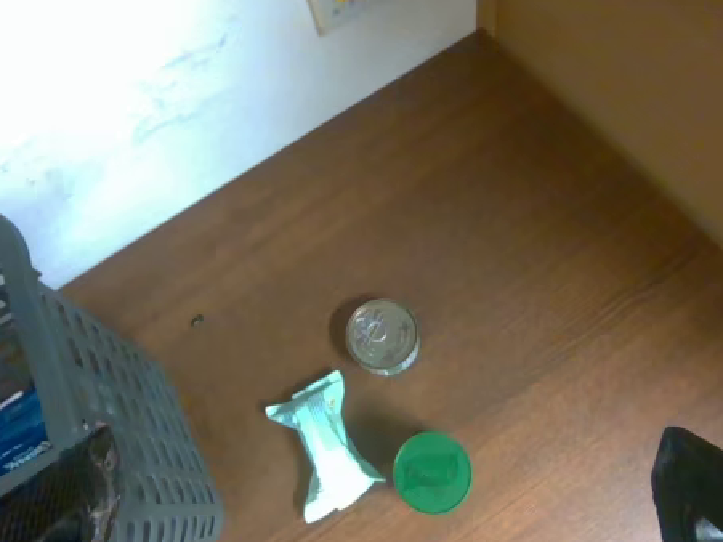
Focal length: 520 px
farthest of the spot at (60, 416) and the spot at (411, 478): the spot at (411, 478)
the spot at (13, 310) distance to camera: 32.9 centimeters
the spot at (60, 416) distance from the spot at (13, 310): 8.0 centimeters
